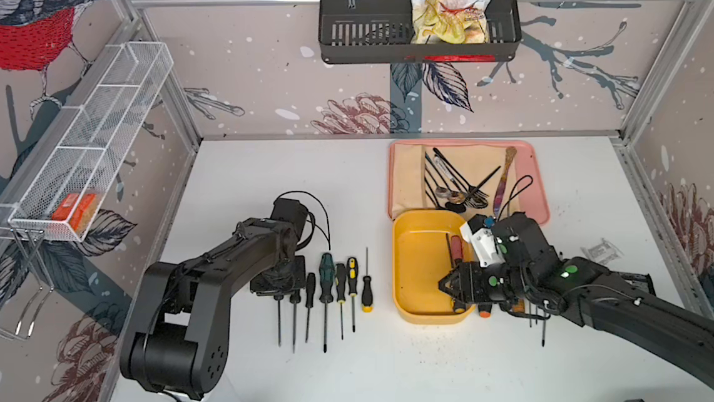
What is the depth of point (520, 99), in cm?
121.9
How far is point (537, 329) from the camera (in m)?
0.894
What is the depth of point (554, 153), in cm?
119.8
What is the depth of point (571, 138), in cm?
122.7
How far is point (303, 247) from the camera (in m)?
0.846
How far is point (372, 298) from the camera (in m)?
0.928
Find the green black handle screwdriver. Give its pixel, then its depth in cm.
(326, 298), 91.8 cm
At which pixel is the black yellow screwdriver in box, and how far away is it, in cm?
(341, 296), 92.9 cm
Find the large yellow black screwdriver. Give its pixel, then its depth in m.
(353, 288), 0.943 m
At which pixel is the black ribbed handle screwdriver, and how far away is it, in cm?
(309, 303), 92.4 cm
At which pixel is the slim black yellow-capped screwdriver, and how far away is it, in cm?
(368, 307), 90.6 cm
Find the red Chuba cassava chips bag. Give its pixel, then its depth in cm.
(457, 10), 86.9 cm
